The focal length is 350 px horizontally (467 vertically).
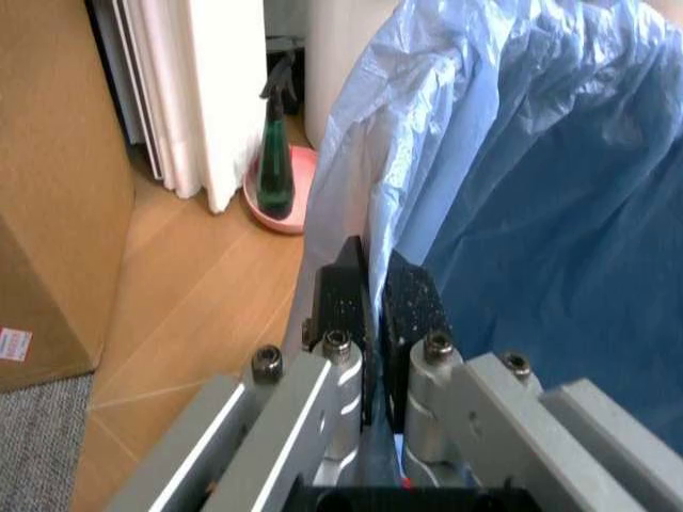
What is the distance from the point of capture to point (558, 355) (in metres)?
0.25

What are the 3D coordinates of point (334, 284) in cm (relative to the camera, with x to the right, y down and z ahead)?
(-0.2, 0.6, 11.1)

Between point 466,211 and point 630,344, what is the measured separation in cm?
12.3

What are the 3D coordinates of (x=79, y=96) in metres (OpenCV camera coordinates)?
(-0.379, -0.176, 0.497)

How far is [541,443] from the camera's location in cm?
6.0

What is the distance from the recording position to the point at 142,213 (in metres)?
0.69

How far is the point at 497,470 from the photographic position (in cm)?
7.0

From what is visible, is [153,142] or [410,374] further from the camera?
[153,142]

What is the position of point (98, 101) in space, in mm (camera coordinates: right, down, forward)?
(-392, -190, 556)

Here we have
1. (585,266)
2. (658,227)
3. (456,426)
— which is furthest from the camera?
(585,266)

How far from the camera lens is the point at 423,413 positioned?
0.289 feet

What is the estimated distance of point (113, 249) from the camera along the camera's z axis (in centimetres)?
57.8

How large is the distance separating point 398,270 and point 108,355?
0.57 m

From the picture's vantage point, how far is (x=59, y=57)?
454 mm

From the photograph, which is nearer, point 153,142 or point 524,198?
point 524,198

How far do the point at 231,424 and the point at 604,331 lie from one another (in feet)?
0.83

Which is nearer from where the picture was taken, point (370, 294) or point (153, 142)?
point (370, 294)

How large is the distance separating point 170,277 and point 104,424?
205mm

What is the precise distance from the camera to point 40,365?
470mm

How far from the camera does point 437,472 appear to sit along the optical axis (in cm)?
9.5

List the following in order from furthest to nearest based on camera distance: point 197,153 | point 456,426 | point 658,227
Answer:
1. point 197,153
2. point 658,227
3. point 456,426

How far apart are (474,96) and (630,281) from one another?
0.16 meters

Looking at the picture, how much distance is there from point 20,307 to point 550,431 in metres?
0.55
